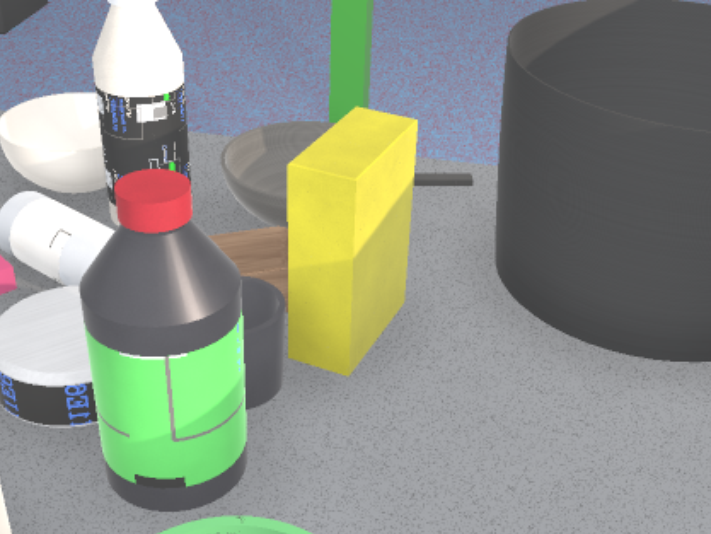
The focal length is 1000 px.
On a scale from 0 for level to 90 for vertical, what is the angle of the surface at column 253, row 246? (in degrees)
90
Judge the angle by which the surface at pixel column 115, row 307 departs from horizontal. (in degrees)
55
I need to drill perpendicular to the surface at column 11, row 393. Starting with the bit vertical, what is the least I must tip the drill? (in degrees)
90
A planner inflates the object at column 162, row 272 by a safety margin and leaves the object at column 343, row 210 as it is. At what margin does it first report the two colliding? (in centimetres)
6.3
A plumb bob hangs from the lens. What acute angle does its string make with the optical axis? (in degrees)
58
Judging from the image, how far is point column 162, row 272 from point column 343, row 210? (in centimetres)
11.8
